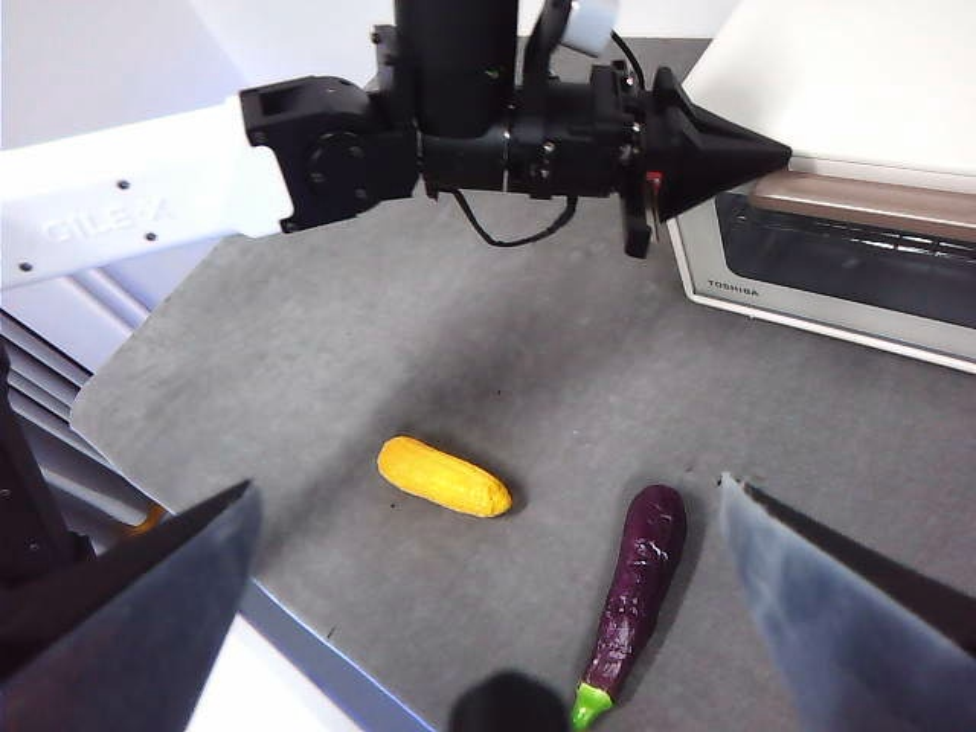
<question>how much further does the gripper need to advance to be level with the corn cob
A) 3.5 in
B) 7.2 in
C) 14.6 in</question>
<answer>C</answer>
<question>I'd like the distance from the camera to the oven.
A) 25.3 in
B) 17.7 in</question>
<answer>B</answer>
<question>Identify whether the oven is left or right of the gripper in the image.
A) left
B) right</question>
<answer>B</answer>
